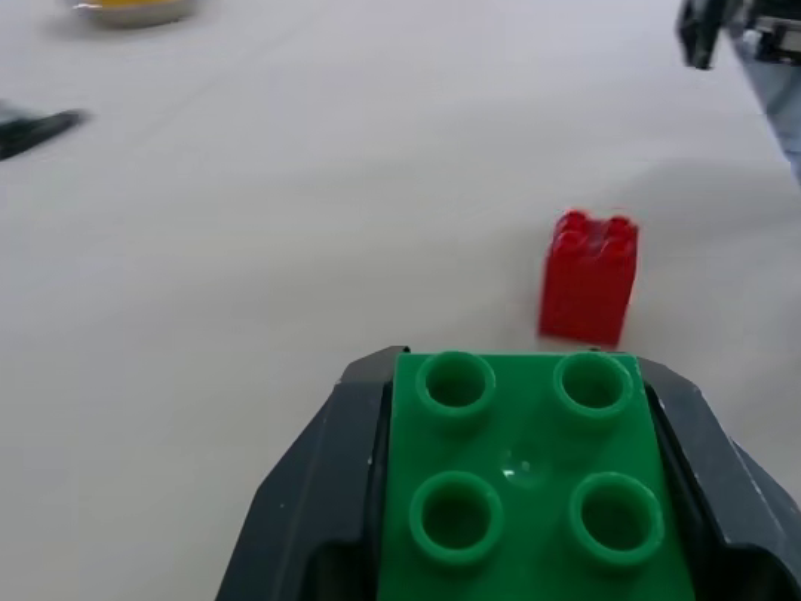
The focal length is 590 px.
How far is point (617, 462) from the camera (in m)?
0.068
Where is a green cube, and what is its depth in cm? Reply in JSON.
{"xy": [524, 491], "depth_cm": 6.6}
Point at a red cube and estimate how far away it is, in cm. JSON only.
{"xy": [591, 276], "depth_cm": 21.3}
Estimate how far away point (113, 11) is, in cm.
54.0
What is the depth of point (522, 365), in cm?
7.5
